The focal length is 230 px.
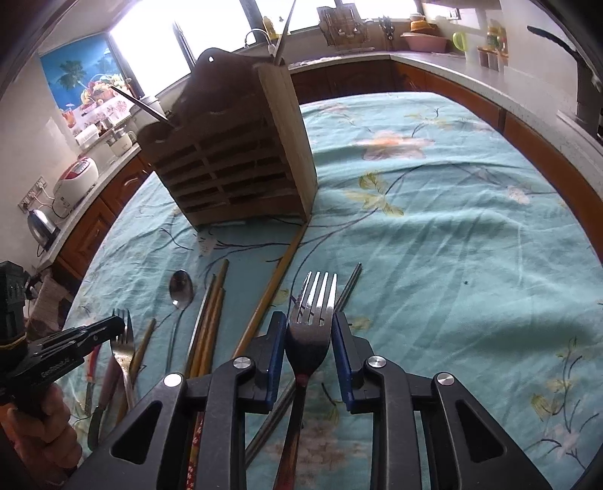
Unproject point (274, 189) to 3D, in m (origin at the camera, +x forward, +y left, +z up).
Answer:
(0.176, 0.025, 0.054)

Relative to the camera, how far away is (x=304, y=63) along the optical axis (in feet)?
2.896

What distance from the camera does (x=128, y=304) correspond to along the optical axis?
20.0cm

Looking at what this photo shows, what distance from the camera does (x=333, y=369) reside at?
0.118 meters

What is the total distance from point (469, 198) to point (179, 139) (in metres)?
0.248

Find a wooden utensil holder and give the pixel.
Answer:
(233, 158)

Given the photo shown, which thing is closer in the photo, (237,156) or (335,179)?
(237,156)

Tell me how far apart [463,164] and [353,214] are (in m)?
0.140

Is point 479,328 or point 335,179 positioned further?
point 335,179

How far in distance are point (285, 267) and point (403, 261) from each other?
0.084m

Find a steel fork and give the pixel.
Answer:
(314, 297)

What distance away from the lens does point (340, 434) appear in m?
0.093

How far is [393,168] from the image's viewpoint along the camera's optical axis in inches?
8.22

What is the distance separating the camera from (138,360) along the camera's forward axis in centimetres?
15.2

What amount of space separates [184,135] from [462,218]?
0.229m

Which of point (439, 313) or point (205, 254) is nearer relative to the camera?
point (439, 313)

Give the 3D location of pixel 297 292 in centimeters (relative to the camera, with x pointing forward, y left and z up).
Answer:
(15.6, 0.6, -2.3)

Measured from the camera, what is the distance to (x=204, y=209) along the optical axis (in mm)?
206

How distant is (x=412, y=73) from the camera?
600 mm
